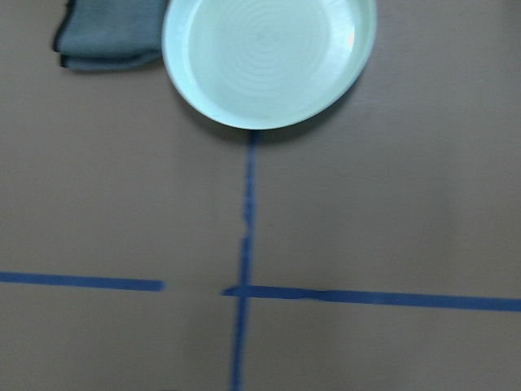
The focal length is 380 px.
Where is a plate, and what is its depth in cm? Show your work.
Pixel: (256, 64)
Opposite edges: (165, 64), (364, 64)
Apparent span = 364 − 165 = 199 px
Actual span ≈ 17.7 cm
Distance = focal length × actual span ÷ apparent span = 380 × 17.7 ÷ 199 = 33.8 cm
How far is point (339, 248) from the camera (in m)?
0.321
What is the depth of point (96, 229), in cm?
35.6
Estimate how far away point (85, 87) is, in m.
0.375
